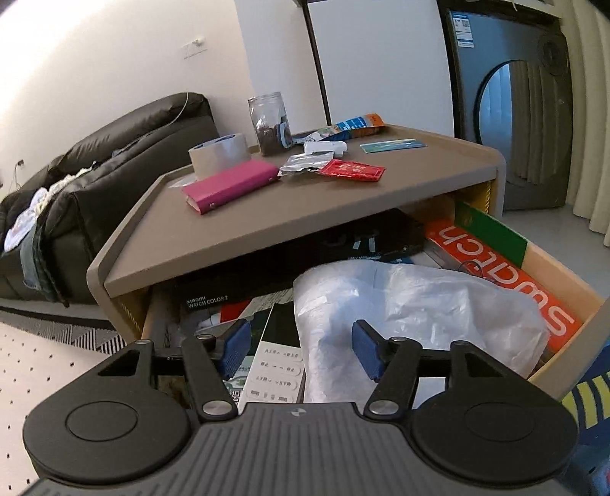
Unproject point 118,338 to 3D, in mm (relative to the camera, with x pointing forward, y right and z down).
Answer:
(787, -614, 279)

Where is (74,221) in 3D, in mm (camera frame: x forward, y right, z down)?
(657, -687, -103)

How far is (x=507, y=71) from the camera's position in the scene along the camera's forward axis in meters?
0.634

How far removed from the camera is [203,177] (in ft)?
1.267

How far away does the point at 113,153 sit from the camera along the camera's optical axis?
1286 millimetres

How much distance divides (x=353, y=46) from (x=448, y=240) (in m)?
0.823

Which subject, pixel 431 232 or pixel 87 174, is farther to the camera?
pixel 87 174

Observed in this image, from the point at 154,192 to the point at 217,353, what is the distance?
40.3 centimetres

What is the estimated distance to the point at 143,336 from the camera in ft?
0.719

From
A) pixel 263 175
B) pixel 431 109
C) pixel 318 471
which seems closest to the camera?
pixel 318 471

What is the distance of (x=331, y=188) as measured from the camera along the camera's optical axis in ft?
0.861

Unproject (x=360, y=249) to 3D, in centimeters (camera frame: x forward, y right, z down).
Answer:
(28.8, 6.1, -0.7)

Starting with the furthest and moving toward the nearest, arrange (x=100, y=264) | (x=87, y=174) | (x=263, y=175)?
1. (x=87, y=174)
2. (x=263, y=175)
3. (x=100, y=264)

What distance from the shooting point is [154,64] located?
1.307 metres

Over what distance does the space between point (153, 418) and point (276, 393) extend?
0.127 m

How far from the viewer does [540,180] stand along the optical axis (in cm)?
83.0

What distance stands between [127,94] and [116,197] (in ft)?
4.330

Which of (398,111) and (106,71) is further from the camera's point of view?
(106,71)

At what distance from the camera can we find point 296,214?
22.9 centimetres

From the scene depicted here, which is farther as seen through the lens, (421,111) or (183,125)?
(183,125)

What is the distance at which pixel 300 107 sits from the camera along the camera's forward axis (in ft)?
3.307

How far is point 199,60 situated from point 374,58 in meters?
1.098

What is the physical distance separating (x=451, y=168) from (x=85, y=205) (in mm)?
837
